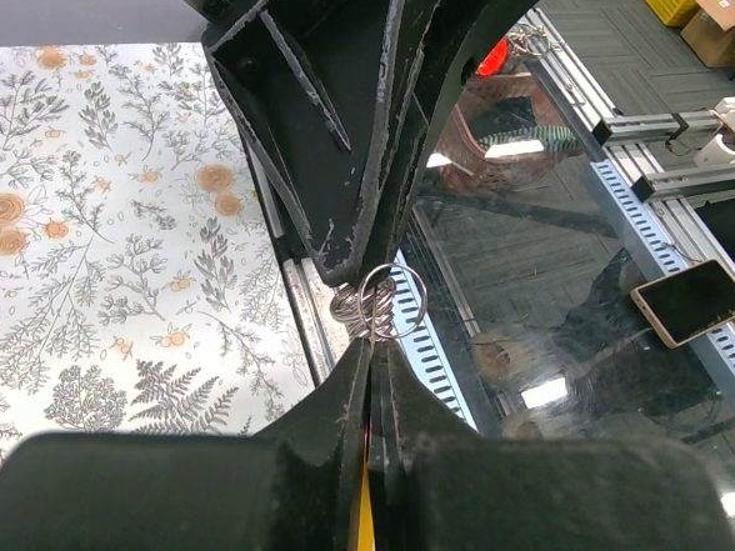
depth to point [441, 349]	490 mm
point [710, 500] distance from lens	31 mm
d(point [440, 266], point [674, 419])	300 mm
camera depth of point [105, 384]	410 mm
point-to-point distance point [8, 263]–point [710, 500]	546 mm
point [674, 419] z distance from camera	504 mm
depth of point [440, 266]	545 mm
